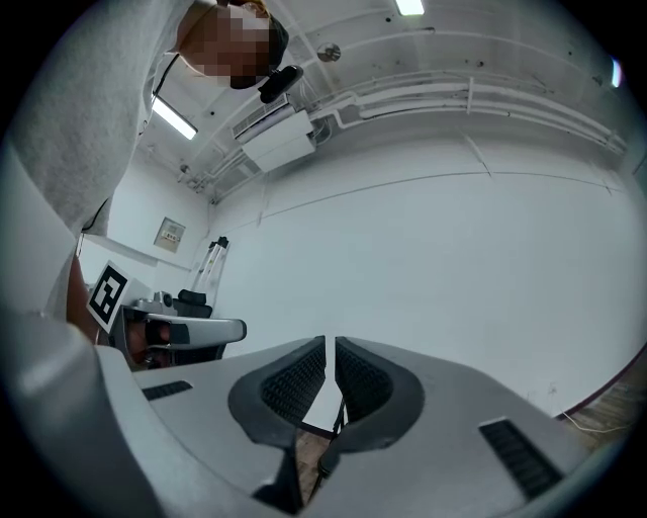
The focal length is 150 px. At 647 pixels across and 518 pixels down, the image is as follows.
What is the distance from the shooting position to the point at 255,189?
6.958 feet

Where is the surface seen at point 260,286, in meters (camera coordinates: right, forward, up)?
(-0.634, 1.411, -0.272)

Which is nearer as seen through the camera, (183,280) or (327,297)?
(327,297)

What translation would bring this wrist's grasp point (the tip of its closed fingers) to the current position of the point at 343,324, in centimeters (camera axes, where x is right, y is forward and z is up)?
(12.7, 86.6, -38.4)

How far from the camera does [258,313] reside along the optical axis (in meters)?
1.320

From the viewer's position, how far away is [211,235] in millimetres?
2359

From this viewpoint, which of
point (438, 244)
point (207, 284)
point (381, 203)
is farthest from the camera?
point (207, 284)

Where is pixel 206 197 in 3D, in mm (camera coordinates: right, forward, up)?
(-2378, 2489, 1229)

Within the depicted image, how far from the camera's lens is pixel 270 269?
4.670ft

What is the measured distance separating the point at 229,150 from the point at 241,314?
2.163m

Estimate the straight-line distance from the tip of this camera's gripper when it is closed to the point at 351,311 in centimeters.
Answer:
93.8

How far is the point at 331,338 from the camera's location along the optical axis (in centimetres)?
97.2

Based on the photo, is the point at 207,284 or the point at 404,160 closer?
the point at 404,160

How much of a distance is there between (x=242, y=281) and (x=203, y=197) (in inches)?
89.13

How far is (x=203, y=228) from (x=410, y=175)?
3391 millimetres

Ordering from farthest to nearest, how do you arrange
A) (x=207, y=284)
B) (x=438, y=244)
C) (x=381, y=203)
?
(x=207, y=284)
(x=381, y=203)
(x=438, y=244)

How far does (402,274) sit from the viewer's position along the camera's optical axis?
911 millimetres

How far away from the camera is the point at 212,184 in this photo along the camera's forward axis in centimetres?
220.5

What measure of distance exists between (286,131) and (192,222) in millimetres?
2372

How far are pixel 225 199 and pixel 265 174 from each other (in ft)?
3.605

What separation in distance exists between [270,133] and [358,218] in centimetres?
132.0

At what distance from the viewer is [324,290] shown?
3.657 feet

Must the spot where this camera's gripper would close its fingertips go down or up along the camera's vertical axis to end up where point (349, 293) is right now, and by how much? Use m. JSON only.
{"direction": "down", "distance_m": 0.187}

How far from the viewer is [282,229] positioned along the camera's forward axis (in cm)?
152.7

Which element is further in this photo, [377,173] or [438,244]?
[377,173]

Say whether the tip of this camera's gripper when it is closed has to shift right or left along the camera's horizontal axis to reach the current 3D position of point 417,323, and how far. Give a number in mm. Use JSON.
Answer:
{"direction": "right", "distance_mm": 546}

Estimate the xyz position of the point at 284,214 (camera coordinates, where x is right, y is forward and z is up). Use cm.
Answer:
(-44.2, 159.1, 47.8)
